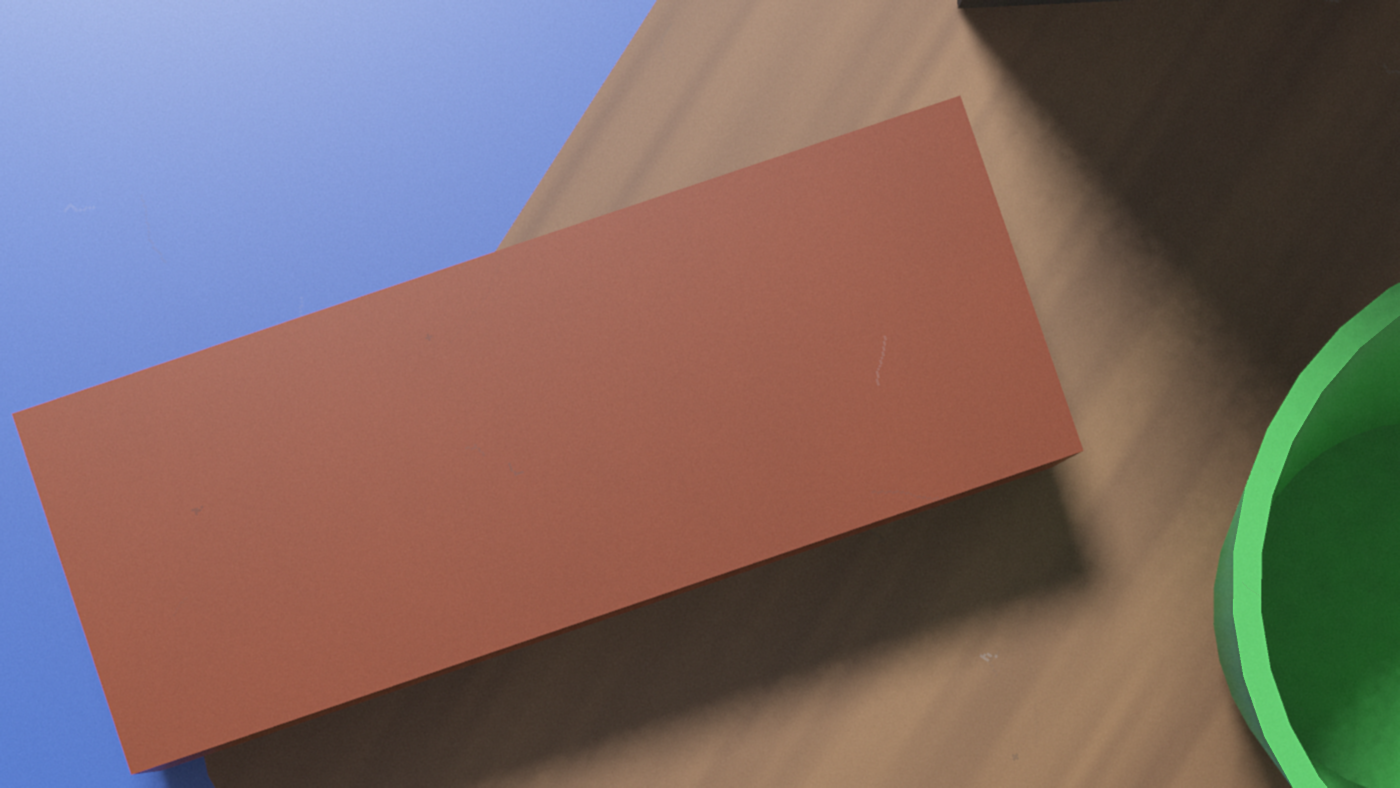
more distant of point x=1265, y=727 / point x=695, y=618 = Point x=695, y=618.
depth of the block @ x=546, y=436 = 20.5 in.
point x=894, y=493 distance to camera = 20.5 in.
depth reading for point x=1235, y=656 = 18.9 in.
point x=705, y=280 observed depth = 20.6 in.
